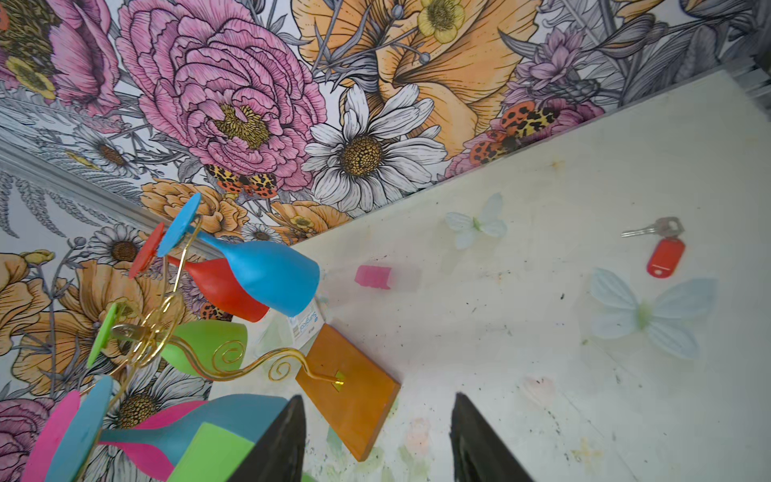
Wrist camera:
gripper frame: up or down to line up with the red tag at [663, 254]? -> It's down.
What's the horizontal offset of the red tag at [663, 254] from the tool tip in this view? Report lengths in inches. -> About 12.9in right, I think.
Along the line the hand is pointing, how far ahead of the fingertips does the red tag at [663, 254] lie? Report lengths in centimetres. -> 21.7cm more.
